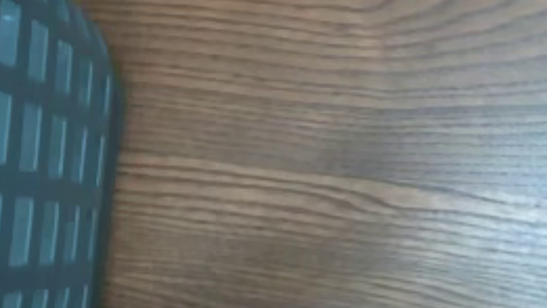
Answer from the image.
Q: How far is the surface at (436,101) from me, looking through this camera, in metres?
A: Around 0.369 metres.
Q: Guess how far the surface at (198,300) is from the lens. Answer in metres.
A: It's roughly 0.381 metres from the lens.
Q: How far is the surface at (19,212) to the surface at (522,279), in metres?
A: It's about 0.238 metres.
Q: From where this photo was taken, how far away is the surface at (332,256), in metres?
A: Looks like 0.368 metres.
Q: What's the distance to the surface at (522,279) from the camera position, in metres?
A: It's roughly 0.344 metres from the lens.
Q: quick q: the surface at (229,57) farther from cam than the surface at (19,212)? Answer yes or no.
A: Yes
